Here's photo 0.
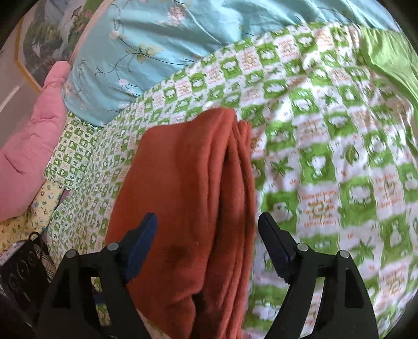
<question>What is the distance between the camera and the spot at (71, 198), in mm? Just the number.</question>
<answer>535</answer>
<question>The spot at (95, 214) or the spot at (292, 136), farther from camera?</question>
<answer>spot at (95, 214)</answer>
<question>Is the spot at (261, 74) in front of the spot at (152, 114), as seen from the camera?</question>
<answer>yes</answer>
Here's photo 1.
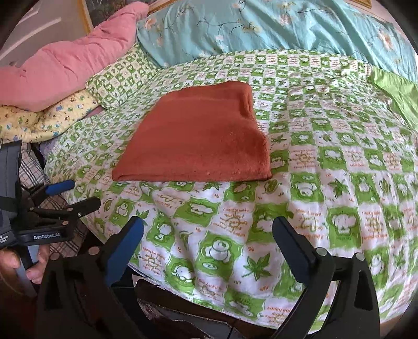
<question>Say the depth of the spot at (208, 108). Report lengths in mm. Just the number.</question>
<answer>262</answer>
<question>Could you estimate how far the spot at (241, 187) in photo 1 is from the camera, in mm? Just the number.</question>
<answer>193</answer>
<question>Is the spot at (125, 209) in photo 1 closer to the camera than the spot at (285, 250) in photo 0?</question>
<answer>no</answer>
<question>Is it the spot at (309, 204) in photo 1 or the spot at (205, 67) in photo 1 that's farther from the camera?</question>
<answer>spot at (205, 67) in photo 1</answer>
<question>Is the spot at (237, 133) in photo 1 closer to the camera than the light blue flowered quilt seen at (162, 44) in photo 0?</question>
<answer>yes</answer>
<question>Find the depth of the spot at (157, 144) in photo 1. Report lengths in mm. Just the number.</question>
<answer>229</answer>
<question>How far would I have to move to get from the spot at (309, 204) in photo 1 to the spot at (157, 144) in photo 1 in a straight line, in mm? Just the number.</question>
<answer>213</answer>
